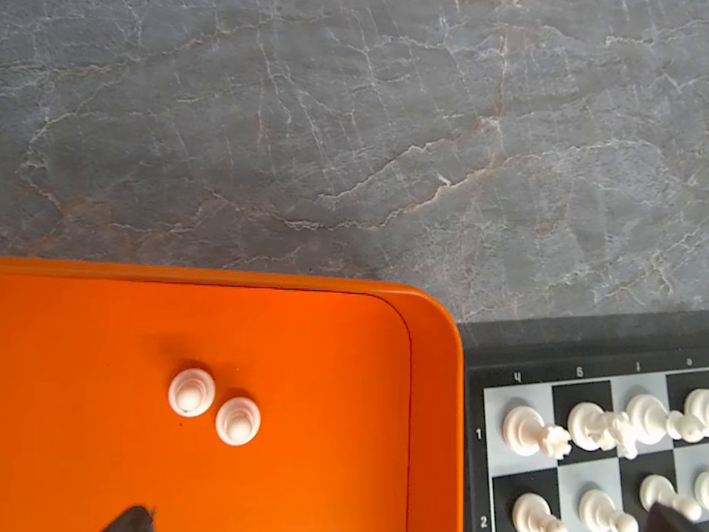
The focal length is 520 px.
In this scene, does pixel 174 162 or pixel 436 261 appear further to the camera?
pixel 436 261

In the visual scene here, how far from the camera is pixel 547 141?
0.830ft

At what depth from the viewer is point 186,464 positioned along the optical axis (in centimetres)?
20.1

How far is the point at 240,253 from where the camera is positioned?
0.215 metres

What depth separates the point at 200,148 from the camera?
21.6 cm

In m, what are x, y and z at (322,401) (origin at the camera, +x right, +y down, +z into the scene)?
(-0.011, 0.050, 0.214)

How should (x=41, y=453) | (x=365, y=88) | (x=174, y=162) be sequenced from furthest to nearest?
1. (x=365, y=88)
2. (x=174, y=162)
3. (x=41, y=453)

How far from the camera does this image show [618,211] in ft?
0.850

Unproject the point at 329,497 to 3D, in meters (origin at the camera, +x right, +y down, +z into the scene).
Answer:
(-0.008, 0.084, 0.211)

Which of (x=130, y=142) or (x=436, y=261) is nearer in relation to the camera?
(x=130, y=142)

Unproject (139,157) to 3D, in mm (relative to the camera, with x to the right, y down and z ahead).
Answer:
(-82, -40, 210)

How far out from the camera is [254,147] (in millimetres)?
220

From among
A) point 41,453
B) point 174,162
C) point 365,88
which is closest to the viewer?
point 41,453

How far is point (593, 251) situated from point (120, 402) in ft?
0.713

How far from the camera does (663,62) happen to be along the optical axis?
0.276m

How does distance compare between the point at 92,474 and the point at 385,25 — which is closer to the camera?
the point at 92,474

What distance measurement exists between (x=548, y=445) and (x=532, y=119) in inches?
5.74

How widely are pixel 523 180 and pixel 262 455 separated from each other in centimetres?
16.3

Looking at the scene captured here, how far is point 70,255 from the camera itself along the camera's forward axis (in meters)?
0.202

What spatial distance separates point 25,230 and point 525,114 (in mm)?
218

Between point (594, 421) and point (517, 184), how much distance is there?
0.346 feet

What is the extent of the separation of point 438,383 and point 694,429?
0.356ft

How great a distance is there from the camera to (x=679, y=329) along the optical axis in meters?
0.261
